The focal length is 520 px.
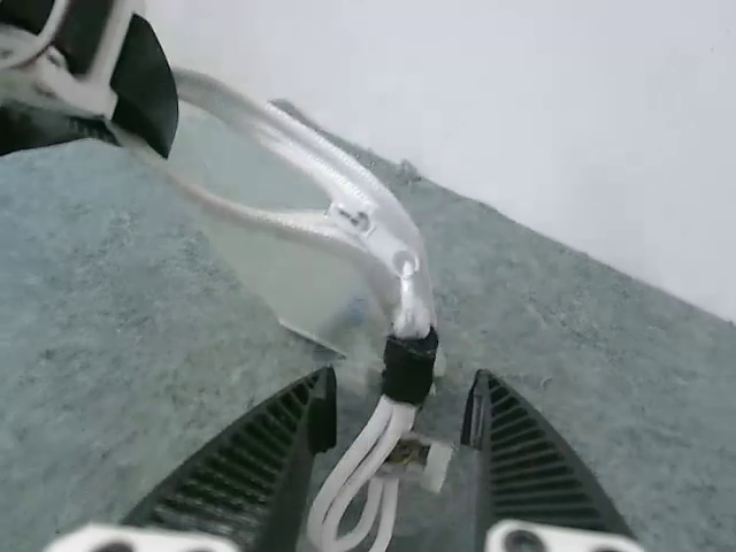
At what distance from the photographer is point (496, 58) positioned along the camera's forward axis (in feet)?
1.431

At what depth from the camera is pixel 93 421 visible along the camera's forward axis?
27.4 cm

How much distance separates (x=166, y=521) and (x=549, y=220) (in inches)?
16.63

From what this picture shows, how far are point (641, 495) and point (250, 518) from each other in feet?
0.840

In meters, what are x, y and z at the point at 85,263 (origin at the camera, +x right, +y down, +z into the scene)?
(-0.205, -0.009, 0.363)

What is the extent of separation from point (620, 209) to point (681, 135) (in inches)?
2.74

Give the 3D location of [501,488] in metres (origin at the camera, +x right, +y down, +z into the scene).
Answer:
(0.020, 0.035, 0.087)

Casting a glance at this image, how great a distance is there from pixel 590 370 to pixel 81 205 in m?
0.398

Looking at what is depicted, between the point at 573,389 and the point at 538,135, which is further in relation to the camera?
the point at 538,135

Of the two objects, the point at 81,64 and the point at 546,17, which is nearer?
the point at 81,64

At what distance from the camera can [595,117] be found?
0.399 metres

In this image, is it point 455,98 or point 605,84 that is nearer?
point 605,84

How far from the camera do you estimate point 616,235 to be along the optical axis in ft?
1.380

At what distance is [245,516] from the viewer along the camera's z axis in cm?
8.1

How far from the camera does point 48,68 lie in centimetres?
13.5

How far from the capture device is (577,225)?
436 mm

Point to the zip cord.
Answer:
(358,484)

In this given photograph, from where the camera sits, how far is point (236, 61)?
2.229ft
